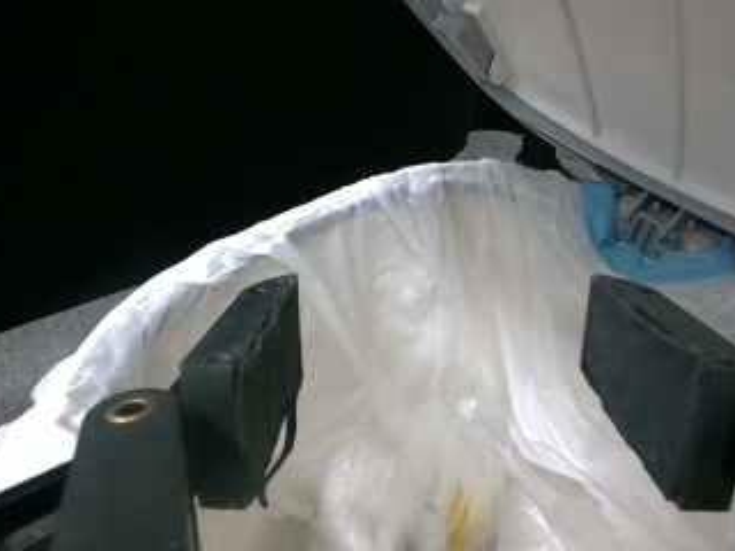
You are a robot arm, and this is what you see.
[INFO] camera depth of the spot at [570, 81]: 160mm
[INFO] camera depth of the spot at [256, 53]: 929mm
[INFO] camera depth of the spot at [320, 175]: 1166mm
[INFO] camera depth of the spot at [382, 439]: 294mm
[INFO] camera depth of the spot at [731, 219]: 148mm
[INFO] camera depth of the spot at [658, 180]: 164mm
